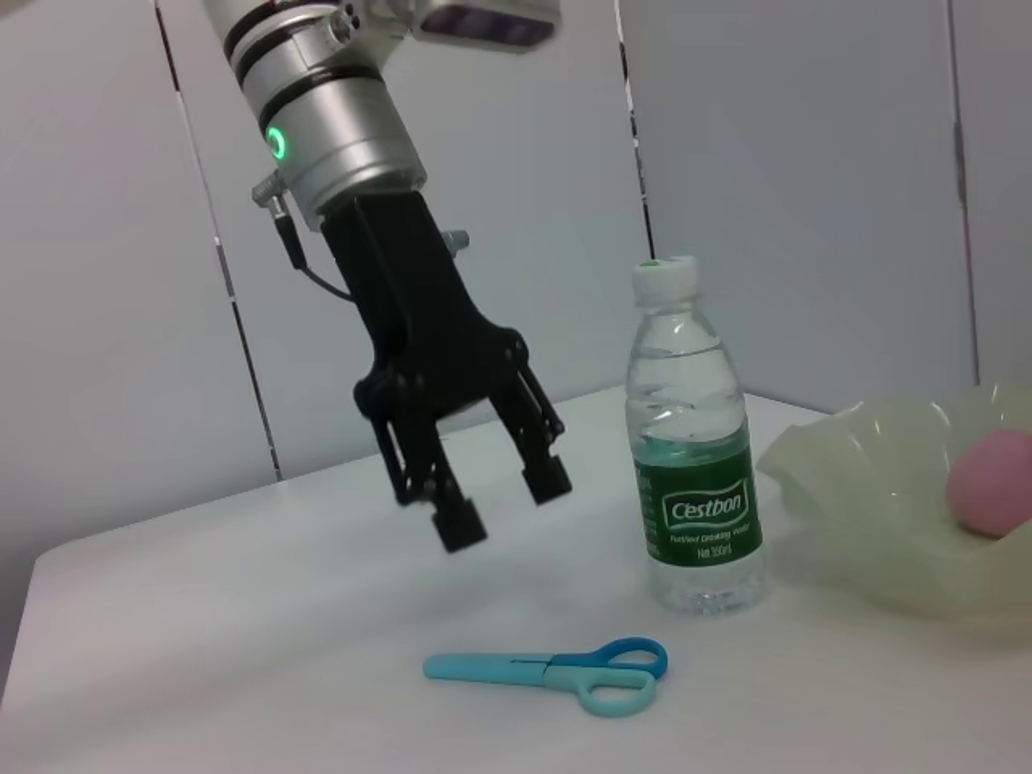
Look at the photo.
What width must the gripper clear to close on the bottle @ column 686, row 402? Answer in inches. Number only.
2.3
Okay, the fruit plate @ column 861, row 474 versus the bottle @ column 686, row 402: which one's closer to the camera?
bottle
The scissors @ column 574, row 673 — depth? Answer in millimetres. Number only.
456
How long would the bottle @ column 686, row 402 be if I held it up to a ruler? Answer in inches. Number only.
7.1
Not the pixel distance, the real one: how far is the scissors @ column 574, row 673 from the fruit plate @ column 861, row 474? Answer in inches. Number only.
8.9
